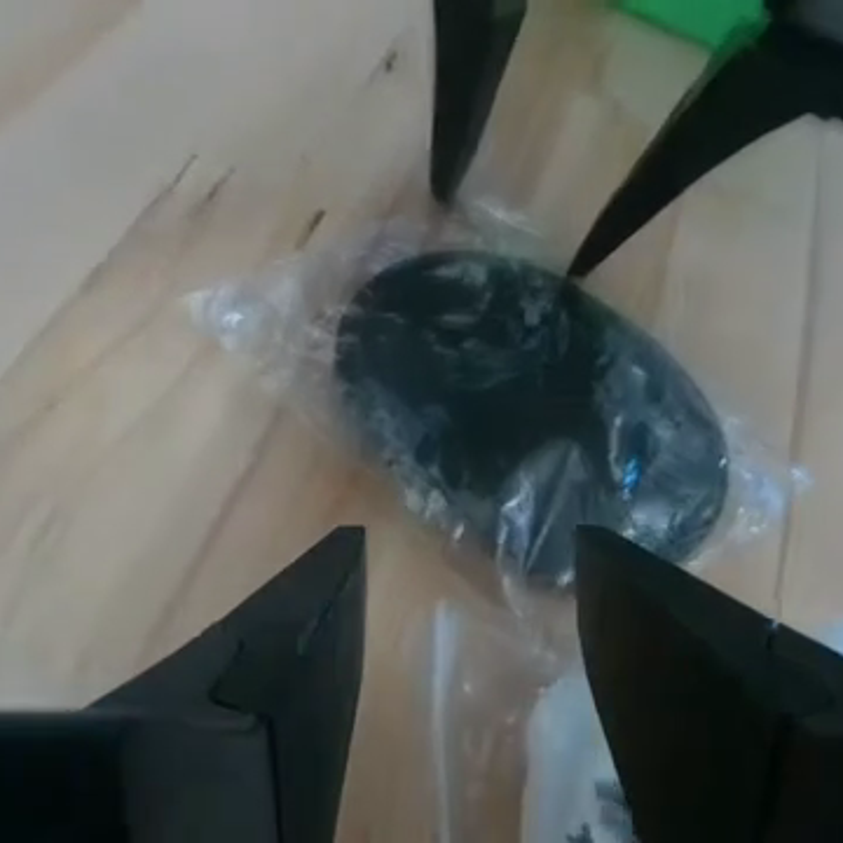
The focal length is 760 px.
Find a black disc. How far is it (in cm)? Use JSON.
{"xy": [535, 417], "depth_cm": 17.6}
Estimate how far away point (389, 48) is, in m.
0.243
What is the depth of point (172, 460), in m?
0.158
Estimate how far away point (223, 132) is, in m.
0.208
